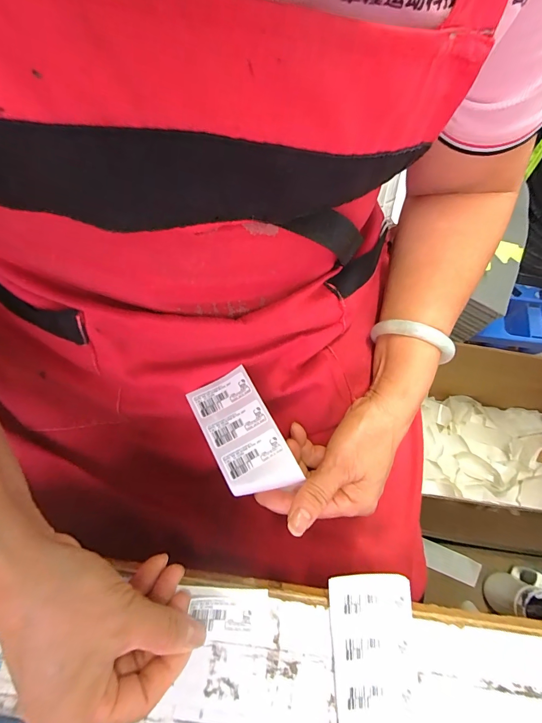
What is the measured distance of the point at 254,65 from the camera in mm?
142

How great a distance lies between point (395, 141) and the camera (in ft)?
0.606

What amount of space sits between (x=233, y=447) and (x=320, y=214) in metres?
0.172

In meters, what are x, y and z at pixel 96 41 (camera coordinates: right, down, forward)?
(-0.062, -0.114, 0.125)

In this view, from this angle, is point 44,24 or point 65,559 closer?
point 44,24

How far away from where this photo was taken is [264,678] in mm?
234

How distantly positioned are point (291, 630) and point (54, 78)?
324mm

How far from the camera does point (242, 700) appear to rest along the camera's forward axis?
0.231 meters

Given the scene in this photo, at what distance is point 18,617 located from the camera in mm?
166

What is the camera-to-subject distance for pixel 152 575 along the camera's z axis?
0.771ft

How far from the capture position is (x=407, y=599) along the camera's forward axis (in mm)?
240

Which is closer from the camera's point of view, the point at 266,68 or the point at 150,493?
the point at 266,68

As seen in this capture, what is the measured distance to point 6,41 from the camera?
0.392 feet

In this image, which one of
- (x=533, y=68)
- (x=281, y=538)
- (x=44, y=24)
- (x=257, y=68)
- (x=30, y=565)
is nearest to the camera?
(x=44, y=24)

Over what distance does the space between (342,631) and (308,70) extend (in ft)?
1.044

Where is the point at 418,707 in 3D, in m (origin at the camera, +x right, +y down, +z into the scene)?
(0.094, 0.220, 0.224)

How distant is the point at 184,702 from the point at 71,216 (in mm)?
302

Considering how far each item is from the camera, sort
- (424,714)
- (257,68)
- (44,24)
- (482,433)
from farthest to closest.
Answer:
(482,433)
(424,714)
(257,68)
(44,24)

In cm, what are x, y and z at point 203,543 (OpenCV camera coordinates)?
(-7.0, 18.9, 36.6)

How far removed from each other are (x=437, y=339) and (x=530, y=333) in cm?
91.5

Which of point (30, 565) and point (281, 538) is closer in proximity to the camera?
point (30, 565)

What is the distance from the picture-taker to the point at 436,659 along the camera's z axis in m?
0.234

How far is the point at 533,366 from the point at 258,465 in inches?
37.85
